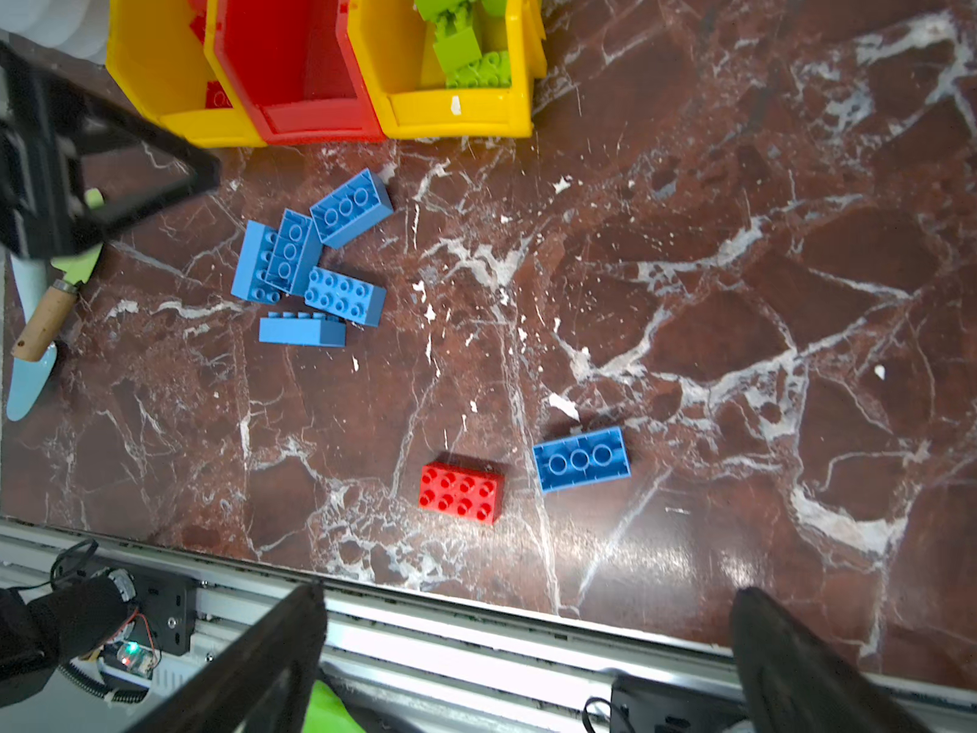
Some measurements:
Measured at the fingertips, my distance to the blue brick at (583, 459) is 21 centimeters.
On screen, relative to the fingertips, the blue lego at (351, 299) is higher.
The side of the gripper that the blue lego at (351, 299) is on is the left.
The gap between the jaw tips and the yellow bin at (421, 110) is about 32 centimeters.
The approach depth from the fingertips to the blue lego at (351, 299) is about 27 centimeters.
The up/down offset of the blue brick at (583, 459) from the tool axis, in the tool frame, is 10 centimeters down.
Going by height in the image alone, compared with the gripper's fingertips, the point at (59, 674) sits lower.
